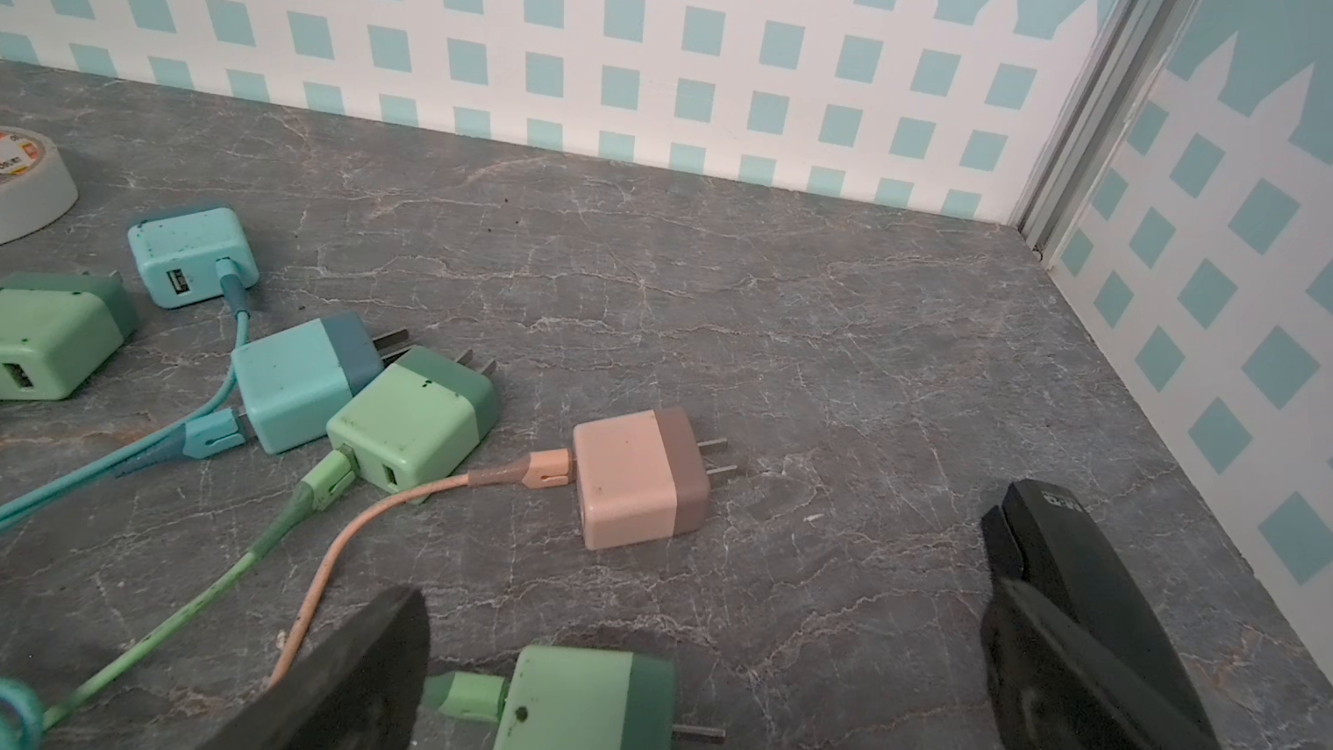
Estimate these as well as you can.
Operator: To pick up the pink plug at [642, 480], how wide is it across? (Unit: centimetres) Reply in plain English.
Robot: Edge to edge, the pink plug at [642, 480] spans 4.8 centimetres.
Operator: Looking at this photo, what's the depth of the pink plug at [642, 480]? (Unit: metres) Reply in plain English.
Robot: The pink plug at [642, 480] lies at roughly 0.212 metres from the camera.
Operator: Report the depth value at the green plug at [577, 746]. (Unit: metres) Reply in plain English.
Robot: Seen from the camera, the green plug at [577, 746] lies at a depth of 0.153 metres.
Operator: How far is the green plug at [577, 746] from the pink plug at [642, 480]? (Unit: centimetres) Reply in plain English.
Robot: The distance from the green plug at [577, 746] to the pink plug at [642, 480] is 7.6 centimetres.
